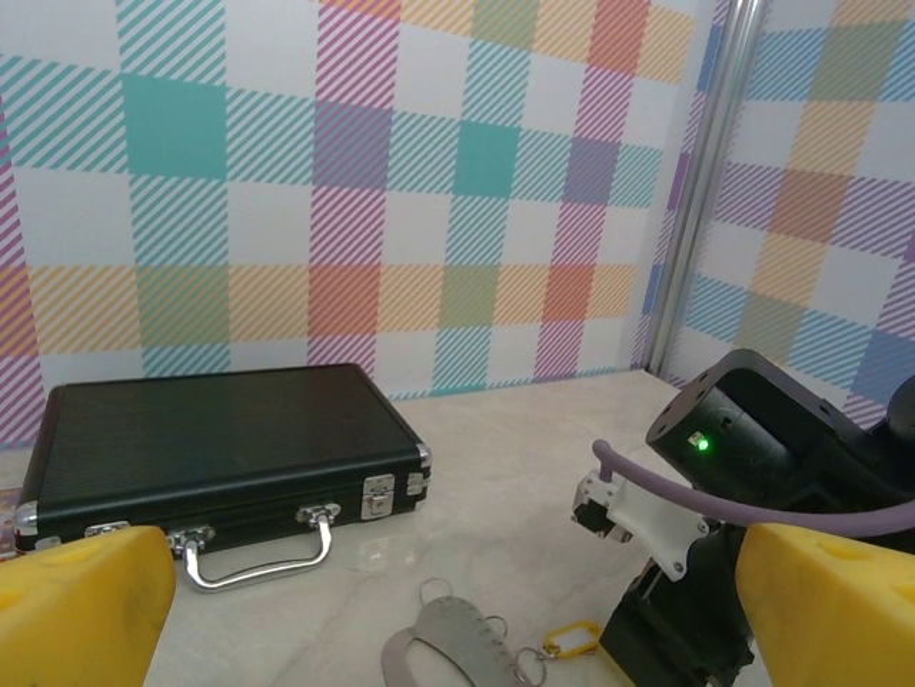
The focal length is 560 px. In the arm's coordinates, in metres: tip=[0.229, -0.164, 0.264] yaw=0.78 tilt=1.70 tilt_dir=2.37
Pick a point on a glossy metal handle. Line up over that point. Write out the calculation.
Glossy metal handle: pixel (268, 571)
Spot straight below the gripper: below the image
Offset right in the image ≈ -0.104 m
Offset up in the image ≈ 0.256 m
Image right, in the arm's axes = (cos(yaw), sin(yaw)) = (cos(0.78), sin(0.78)) = (0.711, 0.703)
Image up, in the arm's axes = (-sin(yaw), cos(yaw)) = (-0.703, 0.711)
Move = offset right · image right + offset up · image up = -0.104 · (0.711, 0.703) + 0.256 · (-0.703, 0.711) = (-0.254, 0.109) m
Goal = tip + move = (0.229, -0.164) + (-0.254, 0.109) = (-0.025, -0.055) m
Length of the move = √((-0.254)² + 0.109²) = 0.276 m
Lined up before moving (within 0.02 m)? 0.276 ≥ 0.02, so no
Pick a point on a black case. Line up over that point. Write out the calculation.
Black case: pixel (233, 451)
Spot straight below the gripper: below the image
Offset right in the image ≈ -0.151 m
Offset up in the image ≈ 0.320 m
Image right, in the arm's axes = (cos(yaw), sin(yaw)) = (cos(0.78), sin(0.78)) = (0.711, 0.703)
Image up, in the arm's axes = (-sin(yaw), cos(yaw)) = (-0.703, 0.711)
Move = offset right · image right + offset up · image up = -0.151 · (0.711, 0.703) + 0.320 · (-0.703, 0.711) = (-0.332, 0.121) m
Goal = tip + move = (0.229, -0.164) + (-0.332, 0.121) = (-0.103, -0.043) m
Length of the move = √((-0.332)² + 0.121²) = 0.353 m
Lined up before moving (within 0.02 m)? 0.353 ≥ 0.02, so no
